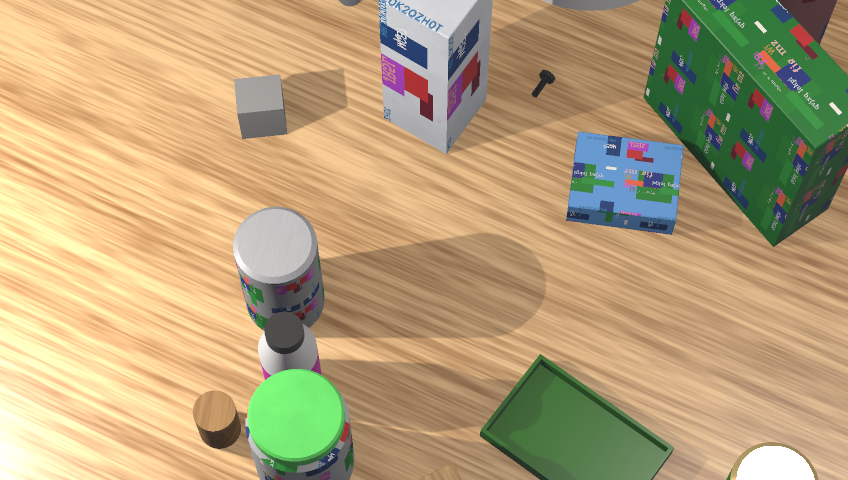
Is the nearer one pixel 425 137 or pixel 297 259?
pixel 297 259

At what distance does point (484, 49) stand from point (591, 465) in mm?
354

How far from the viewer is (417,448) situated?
4.823 ft

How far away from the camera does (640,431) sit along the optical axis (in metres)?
1.466

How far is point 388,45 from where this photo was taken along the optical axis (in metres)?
1.469

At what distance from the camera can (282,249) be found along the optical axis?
1409 millimetres

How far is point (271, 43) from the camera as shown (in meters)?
1.624

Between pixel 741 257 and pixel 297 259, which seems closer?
pixel 297 259

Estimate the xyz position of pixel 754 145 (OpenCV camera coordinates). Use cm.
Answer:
(26.7, -7.6, 146.0)

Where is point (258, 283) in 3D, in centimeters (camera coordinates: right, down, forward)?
(-12.9, 3.4, 140.7)

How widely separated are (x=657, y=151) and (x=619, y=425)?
0.792 feet

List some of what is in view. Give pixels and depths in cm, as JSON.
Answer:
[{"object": "block", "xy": [260, 106], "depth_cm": 154.5}, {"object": "jar", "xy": [300, 428], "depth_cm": 135.0}]

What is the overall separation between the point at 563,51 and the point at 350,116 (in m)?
0.201

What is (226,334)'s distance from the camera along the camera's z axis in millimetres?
1511

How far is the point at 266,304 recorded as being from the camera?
1445mm

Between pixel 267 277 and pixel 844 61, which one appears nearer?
pixel 267 277

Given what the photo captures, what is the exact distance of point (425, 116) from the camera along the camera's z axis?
1.539 metres

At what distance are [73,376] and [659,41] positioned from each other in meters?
0.560
